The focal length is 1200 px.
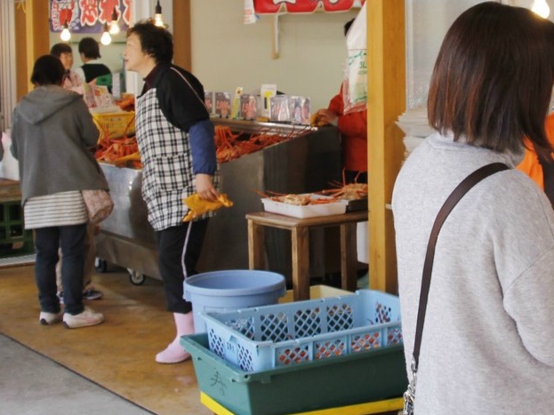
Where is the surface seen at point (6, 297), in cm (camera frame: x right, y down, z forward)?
(-191, 64, 875)

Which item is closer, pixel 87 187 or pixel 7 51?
pixel 87 187

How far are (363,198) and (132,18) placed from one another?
3.83m

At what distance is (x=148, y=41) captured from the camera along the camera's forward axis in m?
6.52

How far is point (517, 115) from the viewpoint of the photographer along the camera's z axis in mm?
2538

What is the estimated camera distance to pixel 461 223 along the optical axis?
2.50 metres

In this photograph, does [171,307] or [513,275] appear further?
[171,307]

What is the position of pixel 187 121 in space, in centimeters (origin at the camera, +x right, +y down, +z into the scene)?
(-48, -46, 653)

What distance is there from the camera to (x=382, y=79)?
22.4ft

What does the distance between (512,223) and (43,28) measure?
9.64 meters

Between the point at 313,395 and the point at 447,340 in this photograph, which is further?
the point at 313,395

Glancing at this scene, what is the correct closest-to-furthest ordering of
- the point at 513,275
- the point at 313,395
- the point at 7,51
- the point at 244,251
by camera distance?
1. the point at 513,275
2. the point at 313,395
3. the point at 244,251
4. the point at 7,51

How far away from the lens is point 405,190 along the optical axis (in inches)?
105

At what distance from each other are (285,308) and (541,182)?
200 cm

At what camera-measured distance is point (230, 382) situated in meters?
5.24

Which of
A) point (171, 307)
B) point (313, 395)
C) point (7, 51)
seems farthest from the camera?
point (7, 51)

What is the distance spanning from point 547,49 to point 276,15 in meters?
10.1

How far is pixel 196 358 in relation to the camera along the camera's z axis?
5.62 metres

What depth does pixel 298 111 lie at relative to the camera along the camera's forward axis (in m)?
9.36

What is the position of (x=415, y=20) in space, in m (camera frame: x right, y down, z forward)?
(0.85, -1.14, 7.30)

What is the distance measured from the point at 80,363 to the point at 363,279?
2281 mm

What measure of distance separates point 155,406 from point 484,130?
152 inches

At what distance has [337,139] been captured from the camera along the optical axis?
28.8 ft
